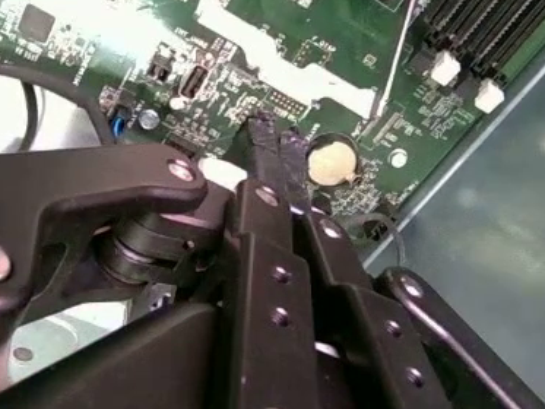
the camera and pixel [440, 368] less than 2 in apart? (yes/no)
no
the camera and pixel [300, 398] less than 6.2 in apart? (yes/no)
yes
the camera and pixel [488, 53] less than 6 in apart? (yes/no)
no
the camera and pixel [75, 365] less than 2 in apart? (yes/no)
no
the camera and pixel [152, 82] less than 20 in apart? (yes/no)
yes
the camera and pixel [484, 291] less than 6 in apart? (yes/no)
no
